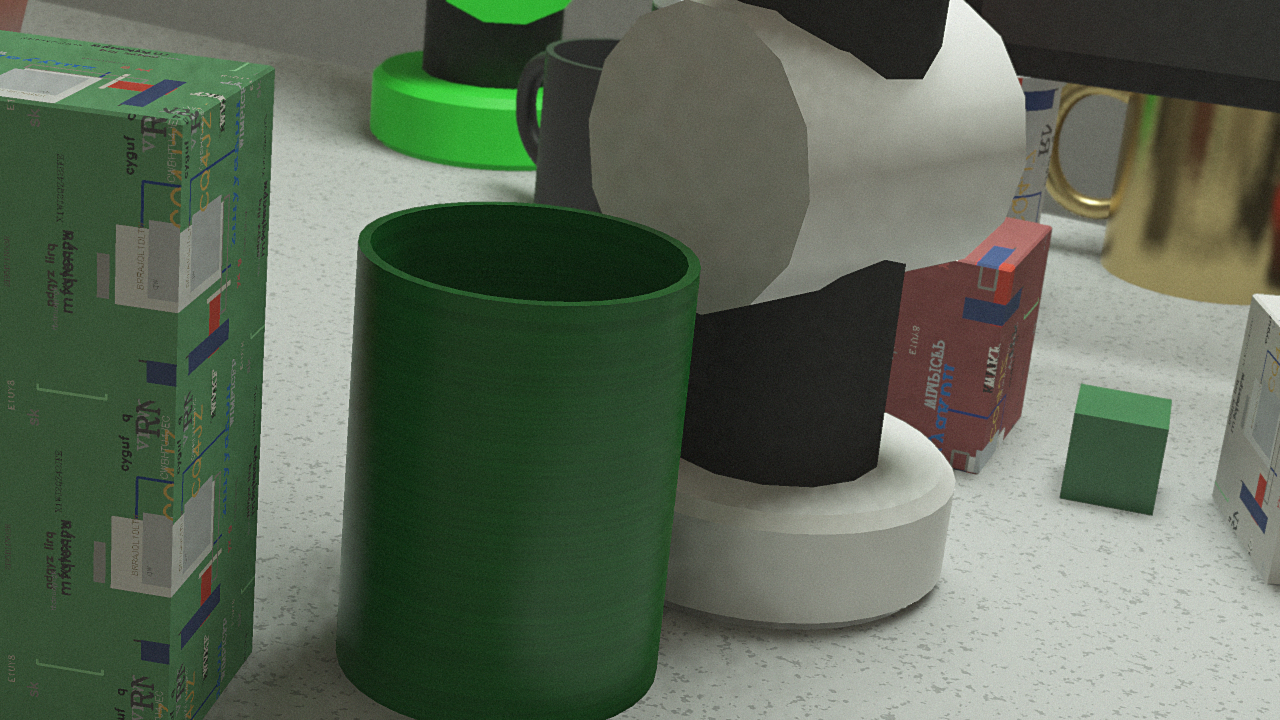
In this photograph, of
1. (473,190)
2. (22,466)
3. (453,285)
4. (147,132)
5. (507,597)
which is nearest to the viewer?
(147,132)

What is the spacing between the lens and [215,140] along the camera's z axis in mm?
473

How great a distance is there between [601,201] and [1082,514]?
0.20 metres

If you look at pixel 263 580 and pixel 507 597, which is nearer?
pixel 507 597

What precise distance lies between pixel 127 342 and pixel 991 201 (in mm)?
255

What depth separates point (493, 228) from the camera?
57.3 centimetres

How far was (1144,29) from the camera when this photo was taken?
0.80m

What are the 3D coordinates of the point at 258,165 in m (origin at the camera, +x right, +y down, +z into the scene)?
(-0.089, -0.045, 0.506)

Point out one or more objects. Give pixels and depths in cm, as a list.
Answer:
- mug (512, 459): 50.9 cm

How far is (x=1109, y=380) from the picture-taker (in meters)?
0.83

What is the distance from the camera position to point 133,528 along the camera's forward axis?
48.4 centimetres

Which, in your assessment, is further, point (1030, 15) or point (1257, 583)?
point (1030, 15)

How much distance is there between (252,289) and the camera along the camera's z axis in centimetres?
51.5

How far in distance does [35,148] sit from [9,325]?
4.1 centimetres

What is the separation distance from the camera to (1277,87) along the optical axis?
791 mm

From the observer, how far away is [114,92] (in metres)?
0.47

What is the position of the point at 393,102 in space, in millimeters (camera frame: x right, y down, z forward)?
(-118, -123, 1035)

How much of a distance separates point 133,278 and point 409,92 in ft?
1.88
